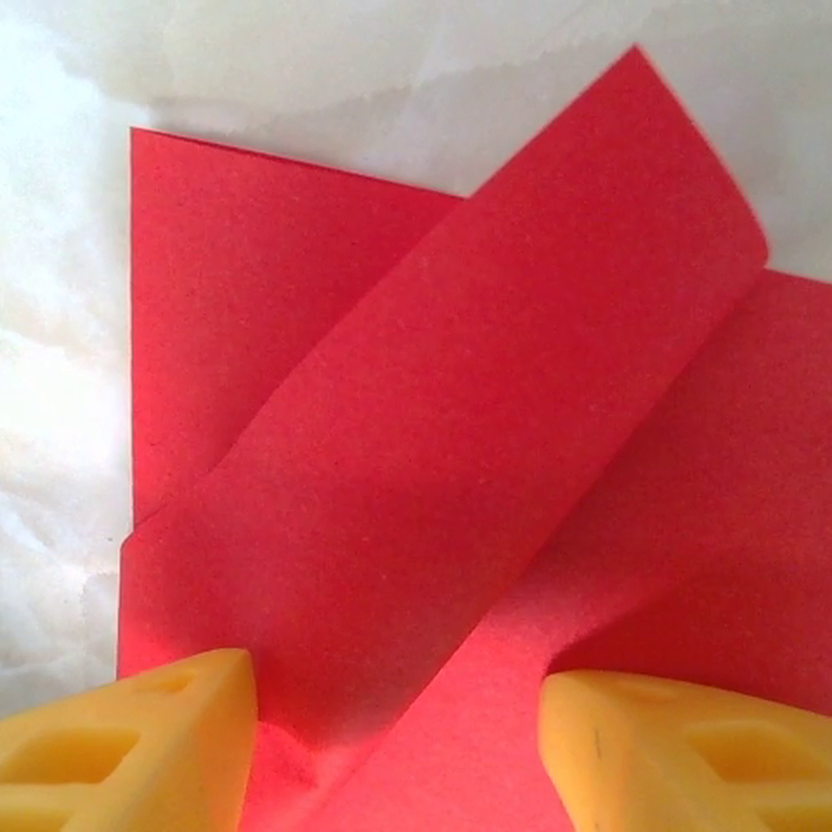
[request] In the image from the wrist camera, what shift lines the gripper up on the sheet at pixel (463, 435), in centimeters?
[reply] right: 0.5, then up: 3.8
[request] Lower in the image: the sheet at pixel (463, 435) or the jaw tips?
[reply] the jaw tips
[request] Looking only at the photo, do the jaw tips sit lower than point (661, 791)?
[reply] no
